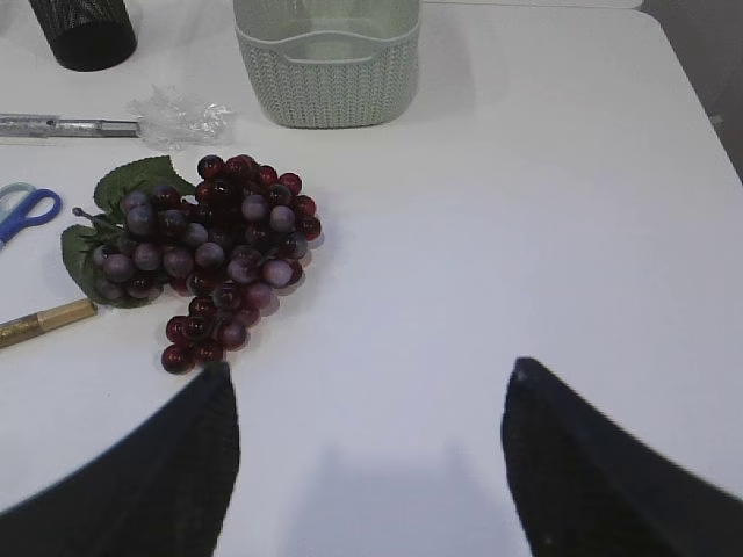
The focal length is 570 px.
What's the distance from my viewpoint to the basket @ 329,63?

around 0.443 m

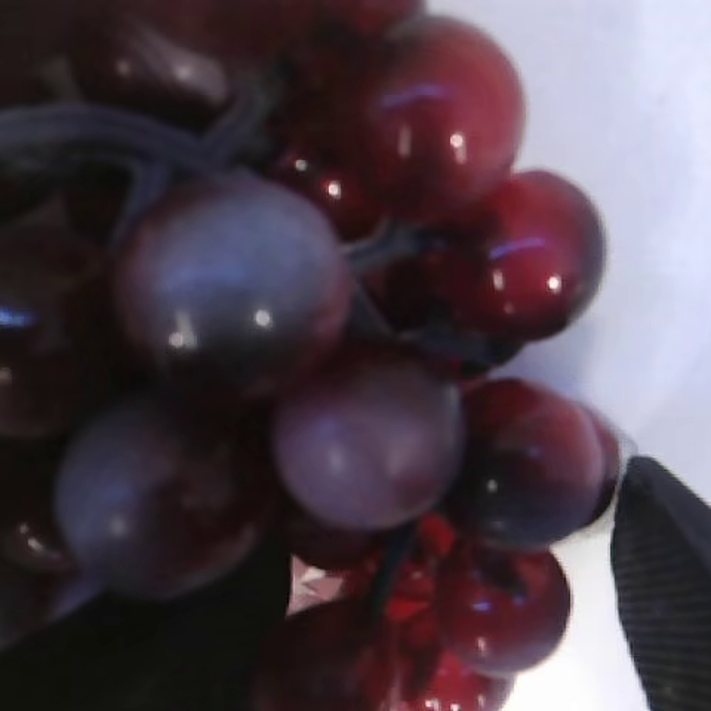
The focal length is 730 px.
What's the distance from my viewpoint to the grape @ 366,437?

around 0.060 m

